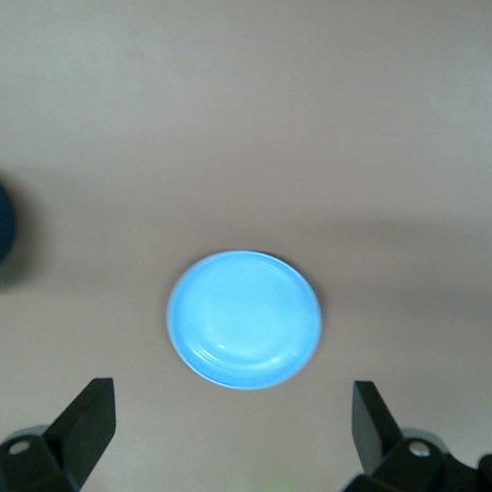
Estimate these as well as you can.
How wide is the plate at [244, 318] from the gripper's point of view?
Probably around 20.1 centimetres.
Say the depth of the plate at [244, 318].
Looks like 54.6 centimetres.
